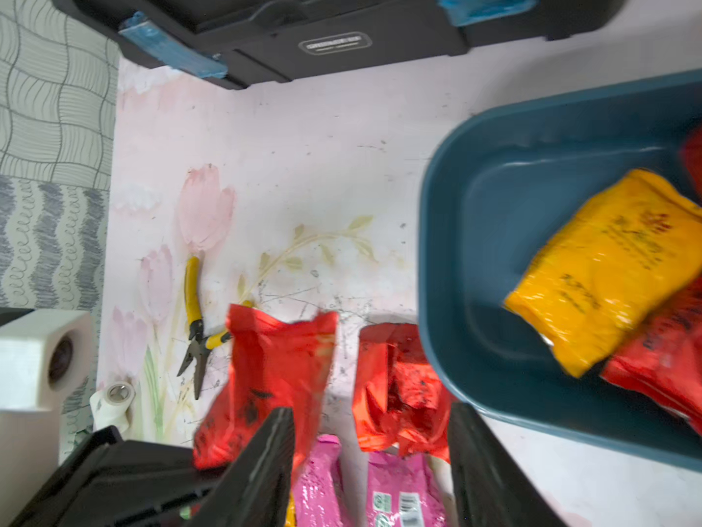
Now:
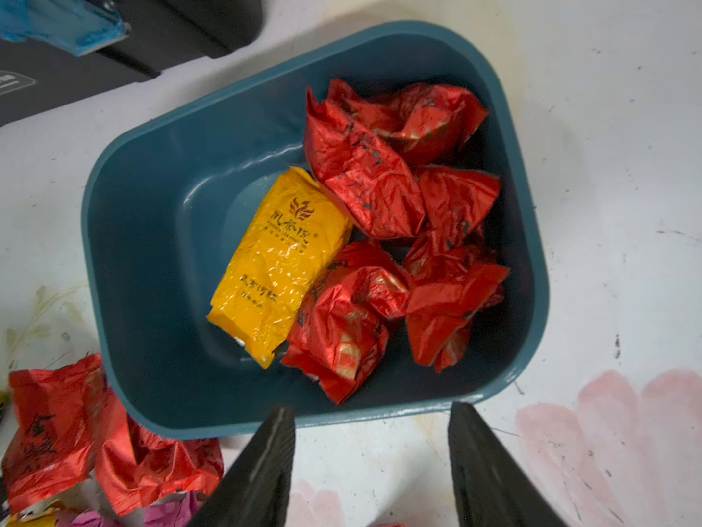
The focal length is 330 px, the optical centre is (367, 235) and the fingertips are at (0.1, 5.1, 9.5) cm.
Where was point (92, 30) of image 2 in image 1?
[499, 2]
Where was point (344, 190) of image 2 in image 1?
out of view
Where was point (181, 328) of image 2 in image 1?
[452, 300]
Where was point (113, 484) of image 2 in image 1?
[364, 422]
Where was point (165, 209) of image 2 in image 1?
[460, 185]
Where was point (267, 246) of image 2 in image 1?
[601, 251]
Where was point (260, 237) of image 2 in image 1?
[595, 240]
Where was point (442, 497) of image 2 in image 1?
out of view
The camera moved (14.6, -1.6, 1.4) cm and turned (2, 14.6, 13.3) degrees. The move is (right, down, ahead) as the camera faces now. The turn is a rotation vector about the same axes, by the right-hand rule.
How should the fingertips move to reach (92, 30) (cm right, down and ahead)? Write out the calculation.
In image 1: (499, 2)
Lens distortion: small
Without the rotation = (499, 2) rotated by (-2, -14.6, -13.3) degrees = (357, 16)
Parallax in x = 357 - 92 = 265 px
Pixels from centre = 357 - 367 = -10 px
Depth = (focal length * move right - pixels from centre * move ahead) / parallax = (330 * 14.6 - (-10) * 1.4) / 265 = (4818 - (-14)) / 265 = 4832 / 265 = 18.2 cm
Right of the camera ≈ -15.2 cm
Down from the camera ≈ -10.5 cm
From the fingertips = (right, down, depth) - fingertips = (-15.2, -10.5, 18.2) - (0.1, 5.1, 9.5) = (-15.3, -15.6, 8.7) cm
Between the fingers? no
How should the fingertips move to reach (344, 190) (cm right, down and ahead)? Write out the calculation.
In image 1: out of view, so can't triangulate
Depth by eye ≈ 16.9 cm
Right of the camera ≈ -1.2 cm
Down from the camera ≈ -2.1 cm
From the fingertips = (right, down, depth) - fingertips = (-1.2, -2.1, 16.9) - (0.1, 5.1, 9.5) = (-1.3, -7.2, 7.4) cm
Between the fingers? no
